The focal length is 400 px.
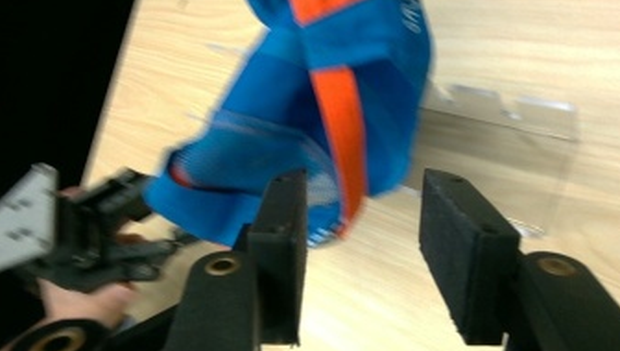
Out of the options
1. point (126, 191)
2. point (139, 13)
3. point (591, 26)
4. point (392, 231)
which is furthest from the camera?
point (139, 13)

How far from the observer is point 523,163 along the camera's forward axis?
9.92 inches

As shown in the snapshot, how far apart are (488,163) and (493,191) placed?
0.063 ft

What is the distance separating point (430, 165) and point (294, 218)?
23.0cm

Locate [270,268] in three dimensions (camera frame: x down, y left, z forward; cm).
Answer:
(1.7, 0.7, 7.3)

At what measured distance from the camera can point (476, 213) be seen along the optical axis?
77 mm

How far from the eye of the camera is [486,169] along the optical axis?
266 mm

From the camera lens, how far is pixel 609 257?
22.0cm

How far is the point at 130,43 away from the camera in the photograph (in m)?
0.568

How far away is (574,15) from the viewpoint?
0.807 feet

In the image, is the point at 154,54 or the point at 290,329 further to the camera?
the point at 154,54

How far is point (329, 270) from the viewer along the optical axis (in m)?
0.332

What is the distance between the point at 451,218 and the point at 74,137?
1.248 meters

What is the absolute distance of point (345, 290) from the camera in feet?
1.049

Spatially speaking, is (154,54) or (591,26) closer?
(591,26)

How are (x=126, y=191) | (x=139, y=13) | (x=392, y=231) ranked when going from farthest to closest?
(x=139, y=13) > (x=126, y=191) > (x=392, y=231)

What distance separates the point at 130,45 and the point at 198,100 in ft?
0.611

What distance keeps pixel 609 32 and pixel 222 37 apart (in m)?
0.362

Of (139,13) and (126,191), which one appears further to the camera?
(139,13)

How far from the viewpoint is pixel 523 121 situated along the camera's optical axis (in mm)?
254

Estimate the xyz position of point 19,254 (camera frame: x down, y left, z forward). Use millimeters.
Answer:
(51, 189, 269)

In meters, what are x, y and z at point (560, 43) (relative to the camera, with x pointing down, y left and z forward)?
(-0.085, -0.161, 0.249)

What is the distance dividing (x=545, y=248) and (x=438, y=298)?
78 mm
